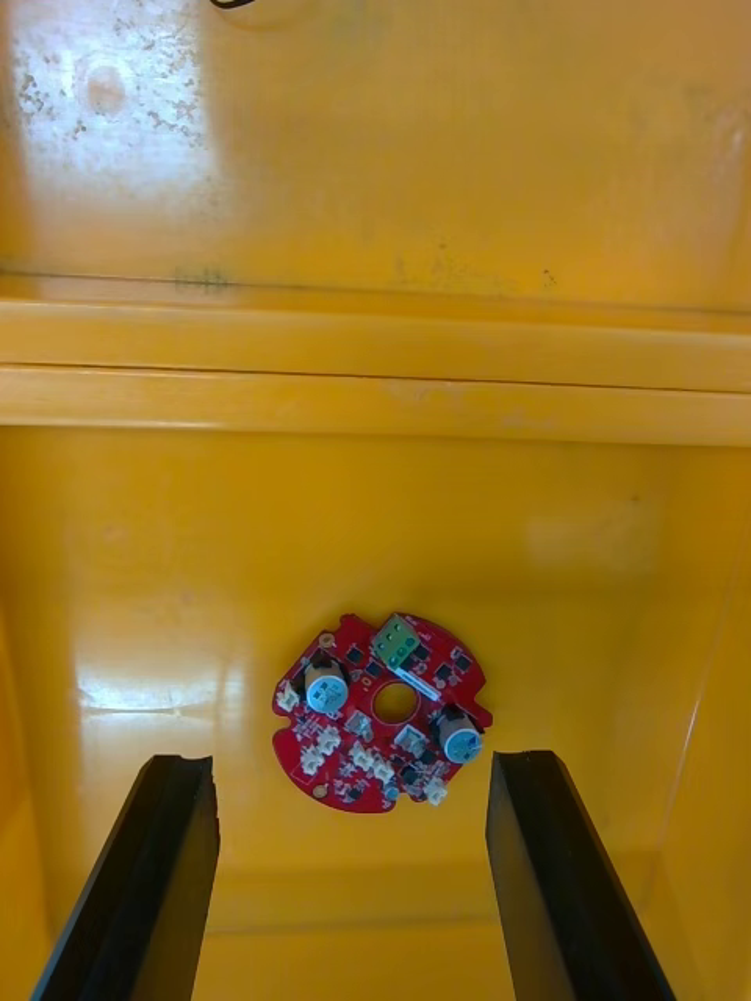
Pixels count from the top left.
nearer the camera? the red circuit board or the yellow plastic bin the yellow plastic bin
